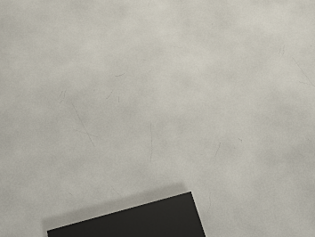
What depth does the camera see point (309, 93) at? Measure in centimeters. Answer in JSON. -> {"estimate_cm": 31.4}
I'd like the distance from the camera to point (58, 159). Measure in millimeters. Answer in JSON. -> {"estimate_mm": 285}
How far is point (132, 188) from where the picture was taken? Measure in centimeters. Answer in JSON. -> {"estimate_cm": 27.9}
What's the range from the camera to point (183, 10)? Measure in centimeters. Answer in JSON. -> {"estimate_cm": 34.0}
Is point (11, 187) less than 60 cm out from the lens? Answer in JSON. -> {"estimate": true}
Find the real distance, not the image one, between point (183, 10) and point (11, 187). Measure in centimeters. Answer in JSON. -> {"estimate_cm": 19.2}
